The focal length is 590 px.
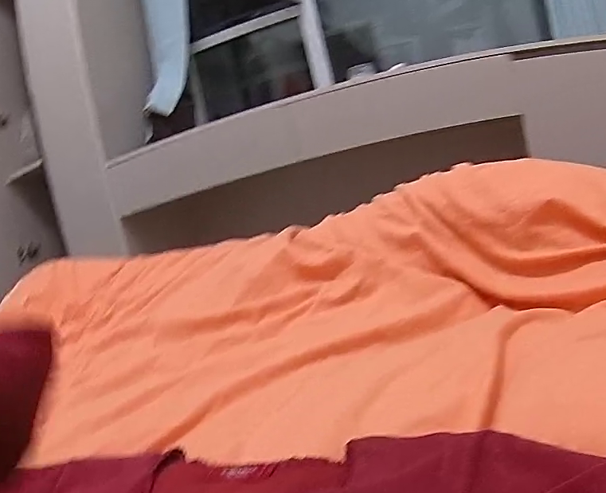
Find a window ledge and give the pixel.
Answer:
[390,80]

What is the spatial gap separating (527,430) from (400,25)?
2416 mm

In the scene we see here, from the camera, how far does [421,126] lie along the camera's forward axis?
5.520 feet

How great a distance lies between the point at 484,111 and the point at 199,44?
1419 millimetres

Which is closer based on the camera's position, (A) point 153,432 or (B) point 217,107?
(A) point 153,432

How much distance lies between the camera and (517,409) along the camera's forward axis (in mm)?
364

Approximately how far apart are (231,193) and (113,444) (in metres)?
1.580

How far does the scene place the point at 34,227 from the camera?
2337 mm

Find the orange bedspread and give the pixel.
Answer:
(467, 327)

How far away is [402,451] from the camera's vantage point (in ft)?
1.130

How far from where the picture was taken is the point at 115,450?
0.524 metres

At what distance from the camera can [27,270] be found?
7.413ft

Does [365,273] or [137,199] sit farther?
[137,199]

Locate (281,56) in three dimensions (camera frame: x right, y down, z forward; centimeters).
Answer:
(-11.5, -85.1, 254.0)

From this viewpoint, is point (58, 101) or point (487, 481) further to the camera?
point (58, 101)

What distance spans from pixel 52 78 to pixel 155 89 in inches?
16.09

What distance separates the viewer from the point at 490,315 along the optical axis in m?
0.648

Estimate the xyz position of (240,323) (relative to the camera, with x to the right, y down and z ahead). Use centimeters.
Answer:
(-9.2, 11.1, 85.9)

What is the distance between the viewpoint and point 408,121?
1.692m
